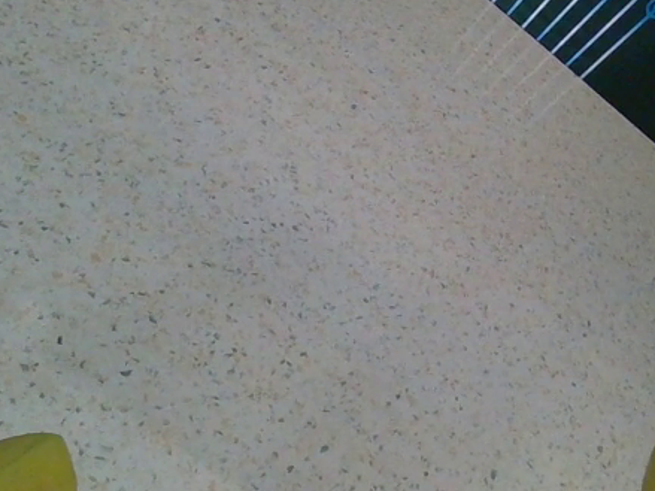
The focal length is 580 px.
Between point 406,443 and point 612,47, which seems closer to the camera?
point 406,443

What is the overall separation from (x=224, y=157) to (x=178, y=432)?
0.472ft

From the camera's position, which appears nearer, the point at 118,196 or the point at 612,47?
the point at 118,196

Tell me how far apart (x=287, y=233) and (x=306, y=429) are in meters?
0.101

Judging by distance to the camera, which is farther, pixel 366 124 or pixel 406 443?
pixel 366 124

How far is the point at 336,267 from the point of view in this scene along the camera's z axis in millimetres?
309

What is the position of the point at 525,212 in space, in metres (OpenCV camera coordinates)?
(0.140, -0.023, 0.405)

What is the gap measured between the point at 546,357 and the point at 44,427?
272 millimetres

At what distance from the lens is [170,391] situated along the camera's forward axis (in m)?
0.241

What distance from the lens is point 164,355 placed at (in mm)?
247

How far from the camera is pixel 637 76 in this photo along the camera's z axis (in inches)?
20.49

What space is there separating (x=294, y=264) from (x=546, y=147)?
265 mm

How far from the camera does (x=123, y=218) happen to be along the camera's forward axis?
10.58 inches

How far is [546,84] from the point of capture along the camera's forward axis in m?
0.507

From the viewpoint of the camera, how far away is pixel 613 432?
34.1 centimetres

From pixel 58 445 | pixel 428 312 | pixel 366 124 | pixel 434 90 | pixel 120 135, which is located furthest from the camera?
pixel 434 90

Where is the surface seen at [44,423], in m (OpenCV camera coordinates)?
(-0.105, 0.066, 0.216)

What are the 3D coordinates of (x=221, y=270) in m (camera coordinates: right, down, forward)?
(-0.050, 0.012, 0.278)

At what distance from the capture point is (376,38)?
0.424 metres

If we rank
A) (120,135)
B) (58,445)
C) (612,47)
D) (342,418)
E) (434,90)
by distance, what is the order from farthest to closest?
(612,47) → (434,90) → (120,135) → (342,418) → (58,445)

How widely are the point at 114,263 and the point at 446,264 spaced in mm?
187

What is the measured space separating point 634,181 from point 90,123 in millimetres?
436

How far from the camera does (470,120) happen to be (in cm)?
42.7
